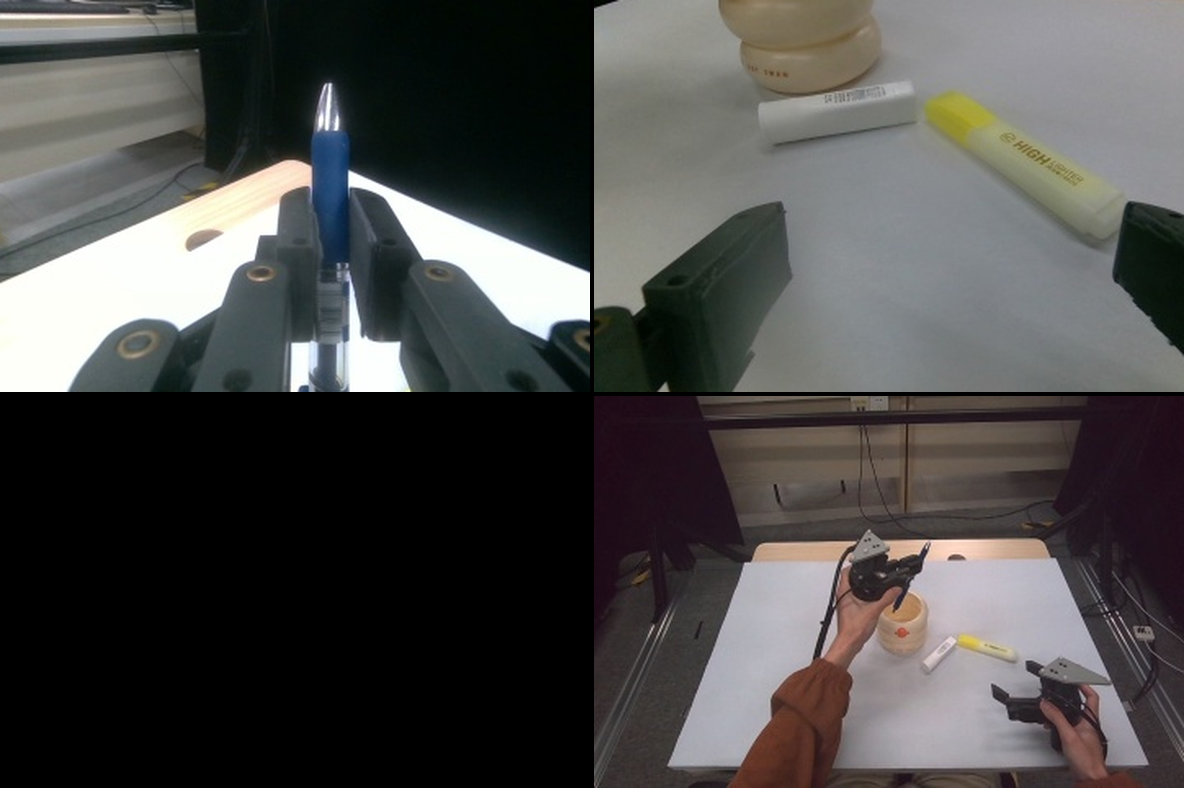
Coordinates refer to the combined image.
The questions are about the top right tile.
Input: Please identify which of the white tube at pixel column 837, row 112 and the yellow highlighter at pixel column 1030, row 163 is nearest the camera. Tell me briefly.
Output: The yellow highlighter is the nearer one.
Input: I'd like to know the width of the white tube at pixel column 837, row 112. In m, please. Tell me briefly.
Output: Close to 0.023 m.
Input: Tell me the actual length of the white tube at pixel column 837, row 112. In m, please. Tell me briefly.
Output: It comes to about 0.087 m.
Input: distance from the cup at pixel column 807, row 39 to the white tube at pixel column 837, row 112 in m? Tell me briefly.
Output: Around 0.058 m.
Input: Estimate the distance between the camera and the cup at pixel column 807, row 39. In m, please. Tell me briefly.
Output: The depth is 0.220 m.
